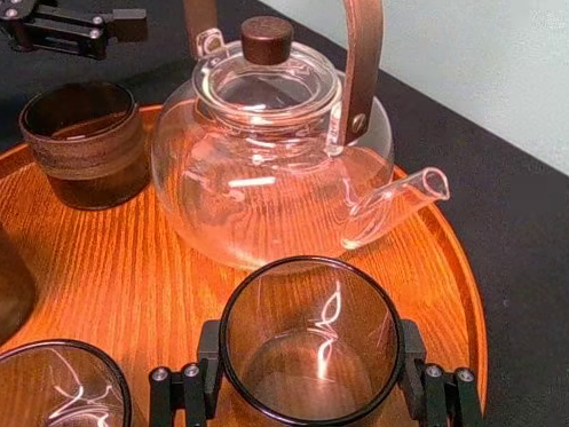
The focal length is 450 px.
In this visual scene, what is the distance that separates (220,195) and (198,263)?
0.059 metres

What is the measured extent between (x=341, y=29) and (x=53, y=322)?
39.7 centimetres

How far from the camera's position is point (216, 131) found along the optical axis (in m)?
0.230

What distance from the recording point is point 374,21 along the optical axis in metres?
0.176

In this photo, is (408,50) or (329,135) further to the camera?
(408,50)

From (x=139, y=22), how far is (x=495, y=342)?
26.9 cm

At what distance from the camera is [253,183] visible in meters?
0.223

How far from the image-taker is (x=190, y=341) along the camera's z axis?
0.234 metres

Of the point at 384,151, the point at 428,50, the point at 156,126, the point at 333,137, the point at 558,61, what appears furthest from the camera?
the point at 428,50

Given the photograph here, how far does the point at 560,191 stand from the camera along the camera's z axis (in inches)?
12.55

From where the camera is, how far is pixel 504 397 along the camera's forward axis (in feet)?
0.705

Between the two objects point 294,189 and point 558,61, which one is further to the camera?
point 558,61

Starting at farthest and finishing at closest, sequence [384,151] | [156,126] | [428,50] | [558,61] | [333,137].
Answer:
1. [428,50]
2. [558,61]
3. [156,126]
4. [384,151]
5. [333,137]

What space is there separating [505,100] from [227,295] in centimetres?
27.1

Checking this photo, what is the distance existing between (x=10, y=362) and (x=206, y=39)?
19.2 centimetres

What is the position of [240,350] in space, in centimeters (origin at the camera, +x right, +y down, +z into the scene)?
(-1.8, 5.6, 18.8)

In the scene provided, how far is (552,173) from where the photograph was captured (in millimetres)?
334

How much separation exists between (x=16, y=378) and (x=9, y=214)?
16.4 centimetres

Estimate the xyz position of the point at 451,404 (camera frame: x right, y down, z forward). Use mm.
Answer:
(56, 63, 149)

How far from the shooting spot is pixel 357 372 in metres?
0.192

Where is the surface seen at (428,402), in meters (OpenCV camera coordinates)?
(0.047, 0.061, 0.146)

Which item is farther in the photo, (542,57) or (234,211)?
(542,57)

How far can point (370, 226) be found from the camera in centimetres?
22.9
